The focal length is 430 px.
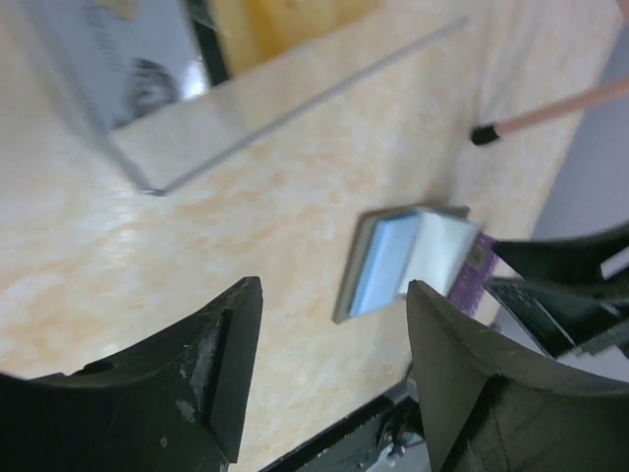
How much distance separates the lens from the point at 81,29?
0.156 meters

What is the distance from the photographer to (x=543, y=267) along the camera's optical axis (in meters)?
0.376

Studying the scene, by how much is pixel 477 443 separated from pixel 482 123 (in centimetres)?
40.9

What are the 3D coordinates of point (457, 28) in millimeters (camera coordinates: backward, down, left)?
(-327, -163, -112)

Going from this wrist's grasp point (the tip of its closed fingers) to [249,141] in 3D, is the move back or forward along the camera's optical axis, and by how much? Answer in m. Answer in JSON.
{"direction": "forward", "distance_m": 0.085}

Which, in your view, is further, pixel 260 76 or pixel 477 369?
pixel 260 76

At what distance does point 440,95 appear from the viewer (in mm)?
350

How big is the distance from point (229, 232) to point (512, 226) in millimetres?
523

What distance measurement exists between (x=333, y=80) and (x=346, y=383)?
0.319 m

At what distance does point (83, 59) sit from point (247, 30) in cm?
7.5

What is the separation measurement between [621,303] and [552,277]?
3.35 inches

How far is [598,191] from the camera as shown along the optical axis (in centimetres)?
71.0

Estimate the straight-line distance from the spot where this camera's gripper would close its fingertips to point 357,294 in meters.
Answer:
0.223

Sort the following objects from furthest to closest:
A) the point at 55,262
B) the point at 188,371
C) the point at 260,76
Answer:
the point at 260,76 > the point at 55,262 > the point at 188,371

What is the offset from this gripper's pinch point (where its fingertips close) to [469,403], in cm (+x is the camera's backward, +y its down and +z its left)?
(7.1, 1.2, -2.3)

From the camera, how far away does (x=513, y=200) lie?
592 mm

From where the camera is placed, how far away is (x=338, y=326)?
1.277 feet

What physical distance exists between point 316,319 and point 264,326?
0.196 ft

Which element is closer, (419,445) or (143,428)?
(143,428)

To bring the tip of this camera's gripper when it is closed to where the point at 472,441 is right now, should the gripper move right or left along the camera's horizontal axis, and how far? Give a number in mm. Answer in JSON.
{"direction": "right", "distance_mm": 23}

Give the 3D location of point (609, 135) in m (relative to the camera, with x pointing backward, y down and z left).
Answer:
(-0.689, -0.170, -0.497)

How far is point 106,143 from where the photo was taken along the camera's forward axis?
18.4 cm

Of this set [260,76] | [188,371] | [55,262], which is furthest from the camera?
[260,76]

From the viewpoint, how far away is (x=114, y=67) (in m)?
0.169

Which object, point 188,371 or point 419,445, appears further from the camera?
point 419,445

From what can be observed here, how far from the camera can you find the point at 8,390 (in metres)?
0.040

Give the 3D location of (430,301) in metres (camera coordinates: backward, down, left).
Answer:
(-0.116, 0.018, -0.032)
